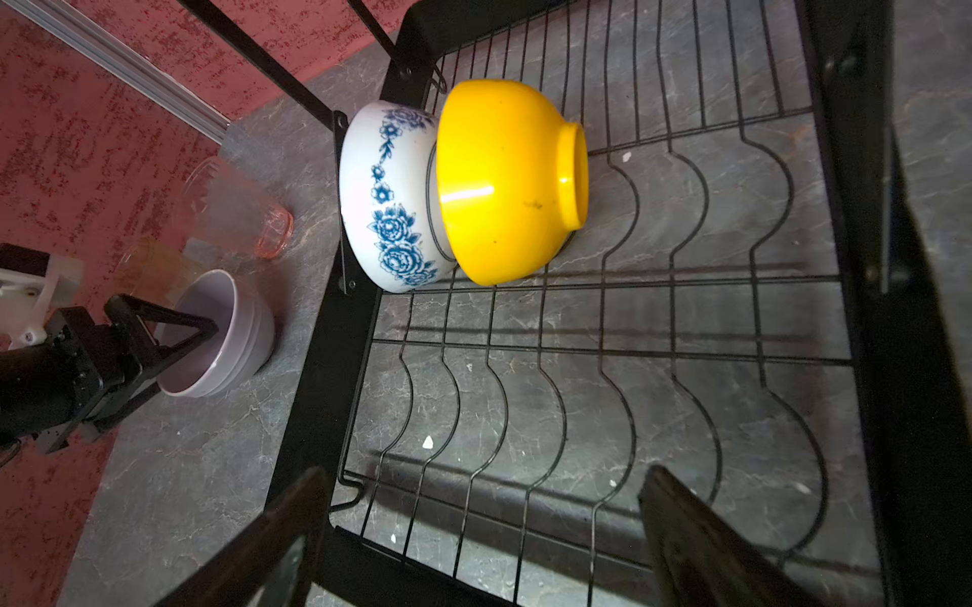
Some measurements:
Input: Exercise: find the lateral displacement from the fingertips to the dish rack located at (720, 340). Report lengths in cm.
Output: Right by 13.3 centimetres.
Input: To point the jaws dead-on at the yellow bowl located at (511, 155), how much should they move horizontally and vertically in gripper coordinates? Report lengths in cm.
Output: Right by 1.6 centimetres; up by 7.1 centimetres.
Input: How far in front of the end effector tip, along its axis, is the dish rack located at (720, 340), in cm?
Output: 9.2 centimetres.
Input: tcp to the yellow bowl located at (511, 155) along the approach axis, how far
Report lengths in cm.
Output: 10.5 centimetres.
